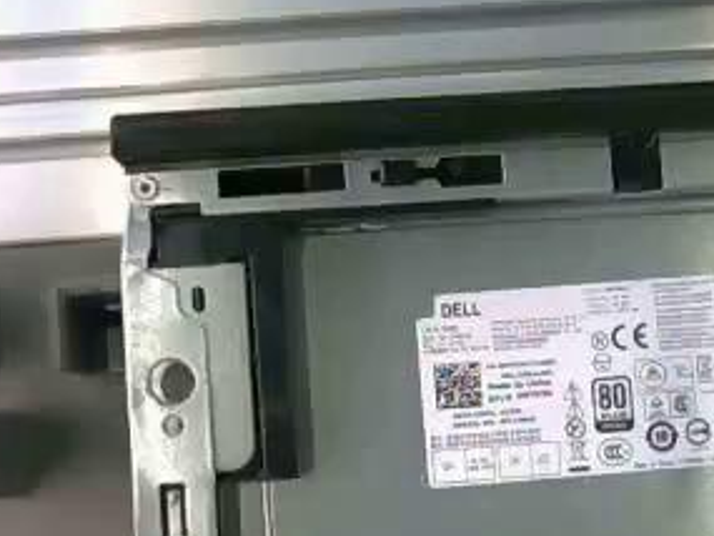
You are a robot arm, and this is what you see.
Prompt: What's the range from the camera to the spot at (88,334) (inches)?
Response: 13.7

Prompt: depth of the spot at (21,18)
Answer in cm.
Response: 40.0

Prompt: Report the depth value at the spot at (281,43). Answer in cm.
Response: 39.7

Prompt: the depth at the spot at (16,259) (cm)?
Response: 37.8

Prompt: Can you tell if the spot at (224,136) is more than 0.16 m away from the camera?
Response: Yes.

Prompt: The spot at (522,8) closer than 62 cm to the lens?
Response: Yes.

